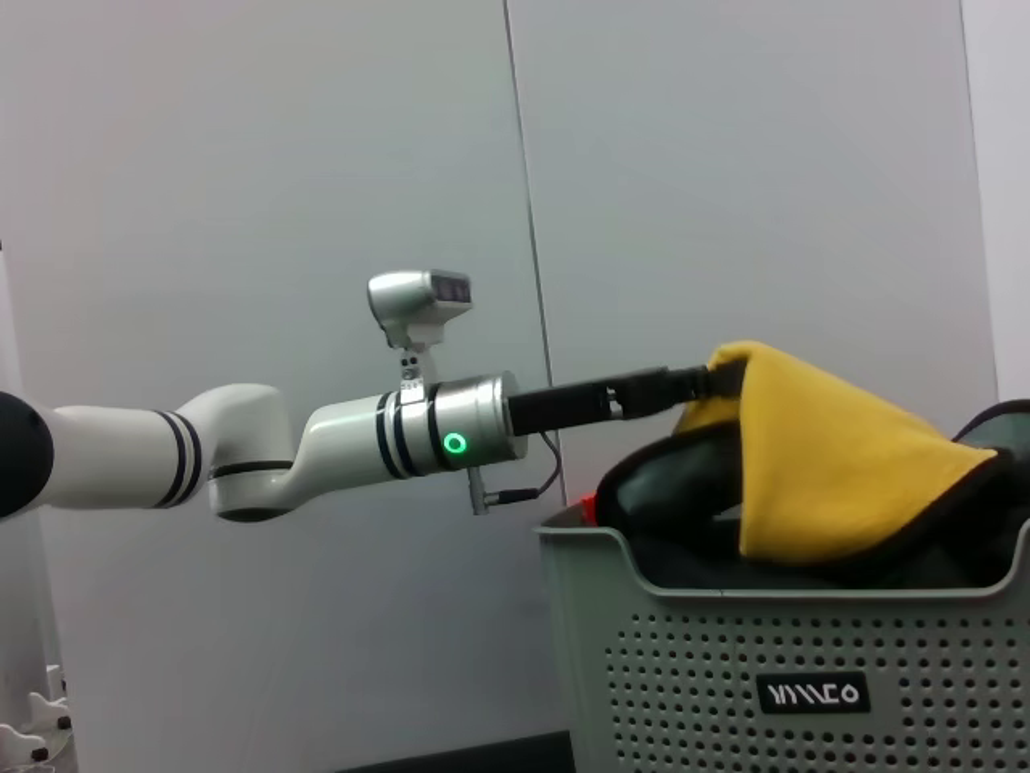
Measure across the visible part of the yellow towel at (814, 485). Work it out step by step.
True size: about 11.0 cm
Edges: (778, 563), (859, 391)
Size in pixels = sqrt((859 - 778)^2 + (563 - 391)^2) = 190 px
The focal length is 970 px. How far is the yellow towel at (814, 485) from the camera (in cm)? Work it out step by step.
Distance from the camera = focal length * true size / size in pixels = 970 * 11.0 / 190 = 56.2 cm
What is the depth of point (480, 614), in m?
0.800
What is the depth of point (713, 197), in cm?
83.5
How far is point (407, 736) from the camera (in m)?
0.789
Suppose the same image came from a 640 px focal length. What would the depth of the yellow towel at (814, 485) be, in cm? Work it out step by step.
Distance from the camera = focal length * true size / size in pixels = 640 * 11.0 / 190 = 37.1 cm
